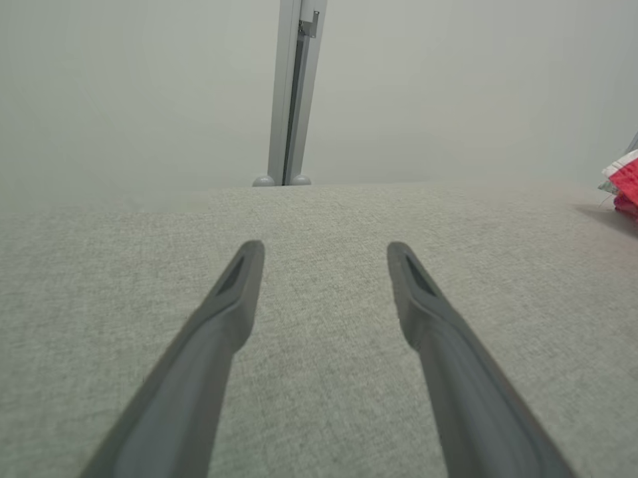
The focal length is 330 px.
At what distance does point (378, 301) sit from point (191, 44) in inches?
17.65

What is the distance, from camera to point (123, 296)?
153mm

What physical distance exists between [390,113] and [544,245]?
43.1 cm

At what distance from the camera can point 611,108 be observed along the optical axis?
31.12 inches

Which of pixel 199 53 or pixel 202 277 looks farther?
pixel 199 53

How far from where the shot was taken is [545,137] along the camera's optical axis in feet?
2.532

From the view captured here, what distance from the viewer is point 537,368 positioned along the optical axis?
0.471ft

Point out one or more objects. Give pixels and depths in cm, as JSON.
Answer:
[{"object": "pale wall", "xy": [77, 87], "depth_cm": 42.1}]

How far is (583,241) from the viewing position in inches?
10.32

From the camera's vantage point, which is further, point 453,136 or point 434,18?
point 453,136

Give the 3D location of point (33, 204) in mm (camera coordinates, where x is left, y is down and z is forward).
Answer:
(419, -51, 482)

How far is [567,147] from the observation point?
0.820m

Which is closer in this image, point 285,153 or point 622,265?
point 622,265

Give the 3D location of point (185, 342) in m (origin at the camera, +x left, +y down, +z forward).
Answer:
(0.028, 0.022, 0.070)

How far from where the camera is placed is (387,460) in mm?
107

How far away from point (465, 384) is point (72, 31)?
1.776ft

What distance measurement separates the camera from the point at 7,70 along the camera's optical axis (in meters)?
0.387

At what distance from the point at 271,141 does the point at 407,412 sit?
0.504m
